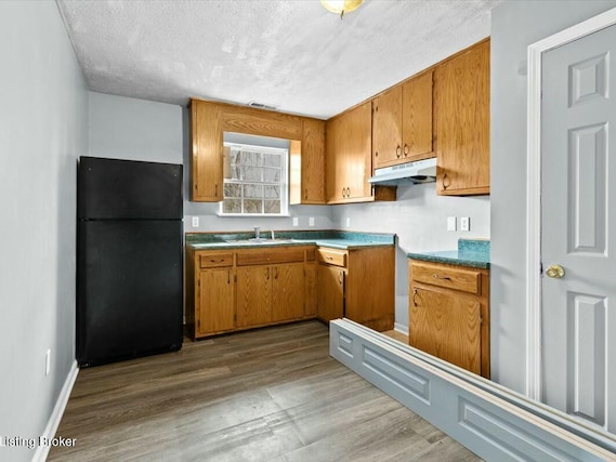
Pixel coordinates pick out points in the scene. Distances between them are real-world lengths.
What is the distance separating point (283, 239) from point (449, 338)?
92.9 inches

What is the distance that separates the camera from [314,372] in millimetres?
2451

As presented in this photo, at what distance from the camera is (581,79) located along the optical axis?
1.68 m

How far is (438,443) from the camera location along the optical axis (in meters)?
1.67

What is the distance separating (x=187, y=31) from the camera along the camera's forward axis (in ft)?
7.15

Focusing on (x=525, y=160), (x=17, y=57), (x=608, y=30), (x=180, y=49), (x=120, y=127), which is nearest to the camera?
(x=17, y=57)

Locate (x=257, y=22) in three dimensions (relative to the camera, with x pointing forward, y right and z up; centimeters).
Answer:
(208, -33, 135)

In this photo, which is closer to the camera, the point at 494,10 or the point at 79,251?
the point at 494,10

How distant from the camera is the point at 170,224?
2.81 metres

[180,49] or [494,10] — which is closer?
[494,10]

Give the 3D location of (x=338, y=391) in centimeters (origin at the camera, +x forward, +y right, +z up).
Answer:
(218, 20, -108)

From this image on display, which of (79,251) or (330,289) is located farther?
(330,289)

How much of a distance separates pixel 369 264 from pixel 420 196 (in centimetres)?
87

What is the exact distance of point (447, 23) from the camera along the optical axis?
2.12m

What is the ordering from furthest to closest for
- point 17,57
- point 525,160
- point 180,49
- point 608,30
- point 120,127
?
point 120,127 > point 180,49 > point 525,160 > point 608,30 > point 17,57

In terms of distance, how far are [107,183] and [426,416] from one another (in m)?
2.79

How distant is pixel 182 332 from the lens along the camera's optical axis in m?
2.87

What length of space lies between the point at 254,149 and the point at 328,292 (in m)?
1.98

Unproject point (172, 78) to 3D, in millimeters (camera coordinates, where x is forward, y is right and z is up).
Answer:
(2883, -1226, 1379)

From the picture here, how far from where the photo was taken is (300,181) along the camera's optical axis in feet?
13.2

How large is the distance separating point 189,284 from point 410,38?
2925 mm

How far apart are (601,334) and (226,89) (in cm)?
328

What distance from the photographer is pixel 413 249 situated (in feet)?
10.9
